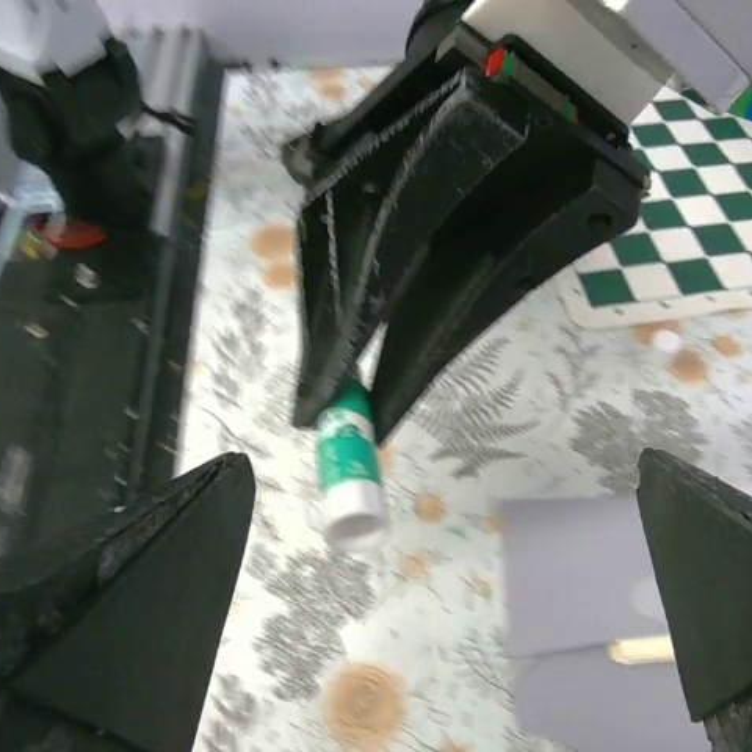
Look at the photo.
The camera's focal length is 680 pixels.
I'm trying to figure out if the pale lavender envelope near (599, 705) or the green-and-white glue stick near (354, 509) is closer to the camera. Which?
the green-and-white glue stick
I'd like to know the width of the green-and-white glue stick near (354, 509). Measure in centimeters.
about 1.8 centimetres
If you stretched a string from the green-and-white glue stick near (354, 509) straight to the pale lavender envelope near (599, 705), how long would it be, in centimeters?
about 23.1 centimetres
